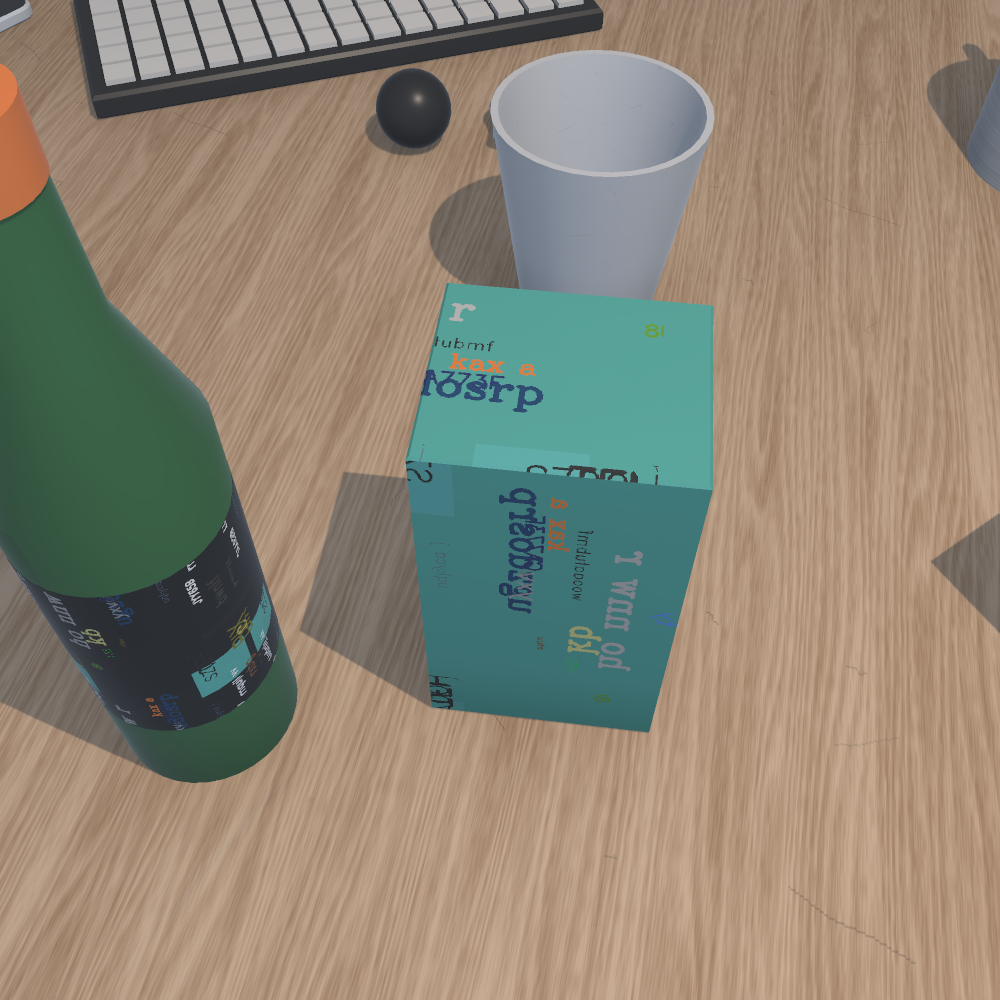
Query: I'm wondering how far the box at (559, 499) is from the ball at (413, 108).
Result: Around 13.5 inches.
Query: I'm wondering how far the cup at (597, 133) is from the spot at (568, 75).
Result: Around 1.2 inches.
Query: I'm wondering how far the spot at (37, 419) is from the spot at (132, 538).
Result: Around 1.4 inches.
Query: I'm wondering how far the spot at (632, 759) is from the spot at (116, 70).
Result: Around 18.7 inches.
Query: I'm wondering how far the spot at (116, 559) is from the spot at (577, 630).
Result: Around 5.2 inches.
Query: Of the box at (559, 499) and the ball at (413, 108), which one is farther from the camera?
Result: My answer is the ball.
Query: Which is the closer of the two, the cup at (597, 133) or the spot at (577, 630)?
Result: The spot at (577, 630) is nearer.
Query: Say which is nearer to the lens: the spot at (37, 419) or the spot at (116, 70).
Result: Pretty sure it's the spot at (37, 419).
